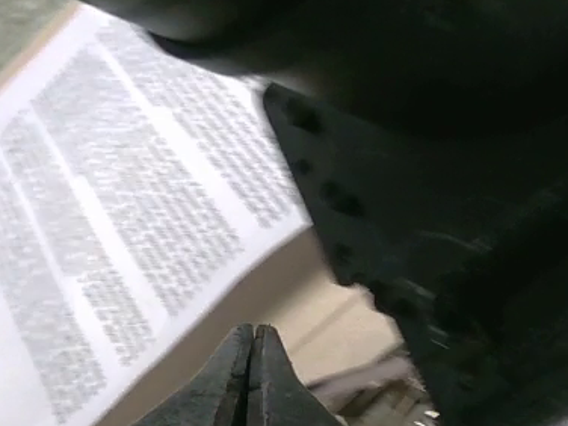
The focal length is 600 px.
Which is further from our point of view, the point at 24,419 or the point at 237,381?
the point at 24,419

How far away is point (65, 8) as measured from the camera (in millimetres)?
327

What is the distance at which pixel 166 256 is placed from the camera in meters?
0.230

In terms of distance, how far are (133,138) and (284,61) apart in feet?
0.687

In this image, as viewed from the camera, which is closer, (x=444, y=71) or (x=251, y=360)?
(x=444, y=71)

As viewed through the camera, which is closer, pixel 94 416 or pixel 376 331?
pixel 376 331

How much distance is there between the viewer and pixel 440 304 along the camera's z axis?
0.081 meters

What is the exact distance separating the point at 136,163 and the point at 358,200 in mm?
177

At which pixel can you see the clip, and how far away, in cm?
[382, 398], 17.3 cm

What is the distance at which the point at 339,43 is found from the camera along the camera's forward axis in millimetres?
61

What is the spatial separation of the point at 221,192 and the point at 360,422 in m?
0.103

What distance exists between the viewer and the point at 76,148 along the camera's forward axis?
0.278 m

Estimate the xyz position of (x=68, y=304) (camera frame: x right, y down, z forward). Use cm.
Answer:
(-8.8, 3.8, 24.0)

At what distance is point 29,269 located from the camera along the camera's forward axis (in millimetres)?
258

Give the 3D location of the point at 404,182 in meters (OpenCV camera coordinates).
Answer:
(0.018, -0.004, 0.088)

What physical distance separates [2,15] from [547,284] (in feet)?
1.178

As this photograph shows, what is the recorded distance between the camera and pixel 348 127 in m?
0.099

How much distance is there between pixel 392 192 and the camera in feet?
0.295
